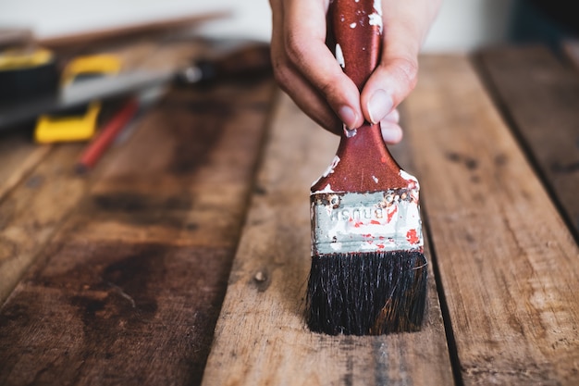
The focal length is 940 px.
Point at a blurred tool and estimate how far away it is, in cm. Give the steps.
Pixel: (227, 67)
Edge pixels: (175, 79), (269, 56)
Apparent span = sqrt((269 - 175)**2 + (79 - 56)**2) = 97 px
Actual span ~ 7.5 cm
Distance from the camera = focal length * actual span / apparent span = 940 * 7.5 / 97 = 72.7 cm
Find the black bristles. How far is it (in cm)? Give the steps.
Pixel: (366, 292)
Edge pixels: (306, 299), (425, 287)
Apparent span = sqrt((425 - 306)**2 + (299 - 287)**2) = 120 px
Actual span ~ 6.0 cm
Distance from the camera = focal length * actual span / apparent span = 940 * 6.0 / 120 = 47.0 cm
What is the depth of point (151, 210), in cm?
56.4
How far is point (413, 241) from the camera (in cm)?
46.8
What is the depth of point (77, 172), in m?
0.611
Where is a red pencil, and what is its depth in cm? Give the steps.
Pixel: (106, 136)
Edge pixels: (78, 170), (136, 100)
Apparent span = sqrt((136 - 78)**2 + (170 - 100)**2) = 91 px
Actual span ~ 6.2 cm
Distance from the camera = focal length * actual span / apparent span = 940 * 6.2 / 91 = 64.0 cm
